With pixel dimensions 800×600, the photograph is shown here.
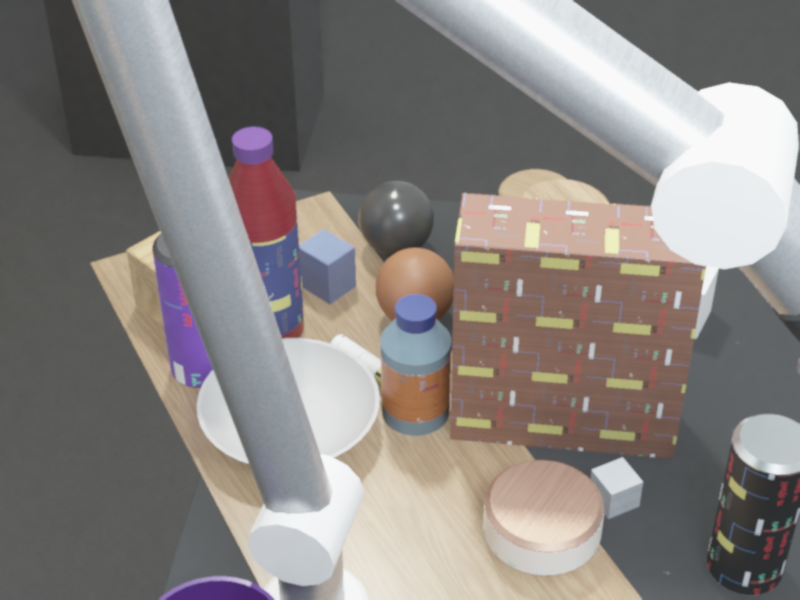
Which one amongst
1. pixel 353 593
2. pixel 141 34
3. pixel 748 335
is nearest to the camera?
pixel 141 34

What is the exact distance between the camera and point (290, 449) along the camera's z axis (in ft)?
2.752

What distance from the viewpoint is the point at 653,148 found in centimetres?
60.8

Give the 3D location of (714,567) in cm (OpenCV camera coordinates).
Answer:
(21.9, 18.7, 100.3)

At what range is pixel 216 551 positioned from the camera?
40.77 inches

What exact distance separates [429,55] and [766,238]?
2.343 metres

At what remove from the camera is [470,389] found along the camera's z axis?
1.076 metres

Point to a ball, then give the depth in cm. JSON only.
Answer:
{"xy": [395, 217], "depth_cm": 123.7}

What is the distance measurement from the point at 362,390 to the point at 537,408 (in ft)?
0.467

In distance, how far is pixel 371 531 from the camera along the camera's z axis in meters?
1.047

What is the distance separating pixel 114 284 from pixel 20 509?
862mm

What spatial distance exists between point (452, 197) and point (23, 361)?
2.609 feet

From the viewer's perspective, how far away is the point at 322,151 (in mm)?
2654

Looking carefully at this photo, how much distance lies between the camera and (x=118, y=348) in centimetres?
225.7

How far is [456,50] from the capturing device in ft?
9.564

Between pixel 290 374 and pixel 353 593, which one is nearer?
pixel 290 374

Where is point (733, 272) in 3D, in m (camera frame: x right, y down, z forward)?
(0.293, -0.024, 1.265)

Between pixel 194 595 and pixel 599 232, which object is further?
pixel 599 232
